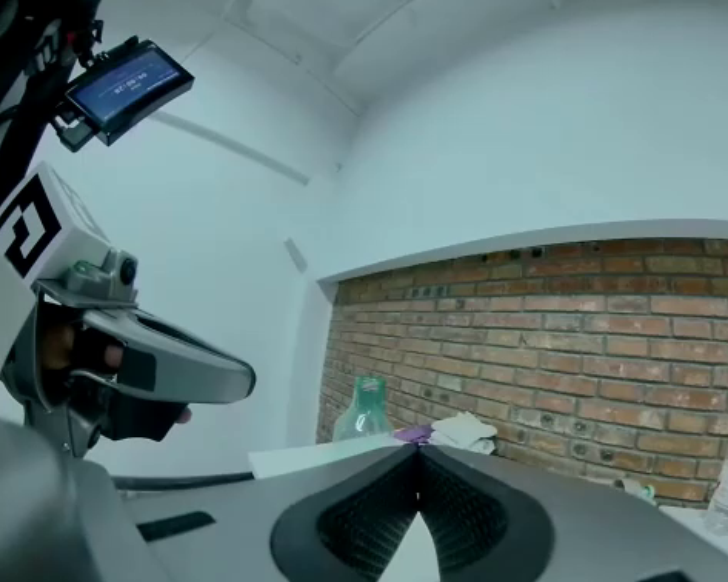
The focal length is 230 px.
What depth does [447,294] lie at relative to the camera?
85.2 cm

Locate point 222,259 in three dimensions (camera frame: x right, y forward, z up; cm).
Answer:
(-84.1, 135.8, 20.2)

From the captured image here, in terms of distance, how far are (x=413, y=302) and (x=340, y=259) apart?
517 millimetres

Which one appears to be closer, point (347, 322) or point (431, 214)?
point (431, 214)

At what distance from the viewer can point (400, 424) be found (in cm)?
84.4

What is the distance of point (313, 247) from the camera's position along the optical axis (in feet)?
5.231

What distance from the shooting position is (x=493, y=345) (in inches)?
25.37

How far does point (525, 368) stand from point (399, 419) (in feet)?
1.818

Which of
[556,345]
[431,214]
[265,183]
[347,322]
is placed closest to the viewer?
[556,345]

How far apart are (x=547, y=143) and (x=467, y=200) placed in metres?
0.324

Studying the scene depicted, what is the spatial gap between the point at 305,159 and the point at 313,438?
1.928 metres

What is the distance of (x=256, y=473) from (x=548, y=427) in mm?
740

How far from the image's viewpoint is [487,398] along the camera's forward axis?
605 mm

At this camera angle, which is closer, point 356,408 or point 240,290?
point 356,408

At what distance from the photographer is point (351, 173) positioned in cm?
159.3

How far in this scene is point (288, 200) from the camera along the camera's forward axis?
5.270ft

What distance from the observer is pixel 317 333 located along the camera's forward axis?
1496 millimetres

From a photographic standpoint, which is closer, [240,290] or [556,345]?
[556,345]

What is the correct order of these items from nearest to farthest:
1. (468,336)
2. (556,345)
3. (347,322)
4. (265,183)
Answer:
(556,345)
(468,336)
(347,322)
(265,183)

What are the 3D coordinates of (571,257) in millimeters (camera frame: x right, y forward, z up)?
(593, 520, 123)

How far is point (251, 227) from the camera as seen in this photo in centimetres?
146.6

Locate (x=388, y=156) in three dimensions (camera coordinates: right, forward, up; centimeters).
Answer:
(11.2, 126.3, 76.4)

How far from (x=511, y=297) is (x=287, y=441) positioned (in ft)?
4.879
